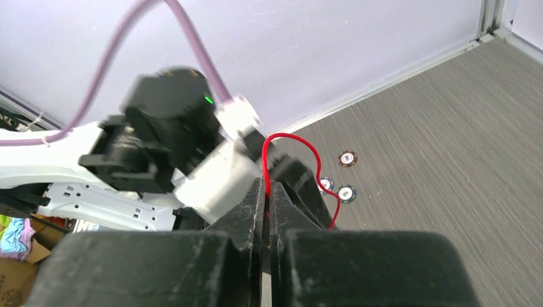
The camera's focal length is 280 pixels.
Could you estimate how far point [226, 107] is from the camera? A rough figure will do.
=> 18 cm.
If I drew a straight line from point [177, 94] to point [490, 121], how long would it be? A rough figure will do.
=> 56 cm.
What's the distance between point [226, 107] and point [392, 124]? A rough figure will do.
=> 51 cm.
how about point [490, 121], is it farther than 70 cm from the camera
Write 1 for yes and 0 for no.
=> 0
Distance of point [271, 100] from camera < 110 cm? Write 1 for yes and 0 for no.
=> 1
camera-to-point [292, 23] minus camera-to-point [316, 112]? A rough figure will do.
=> -16 cm.
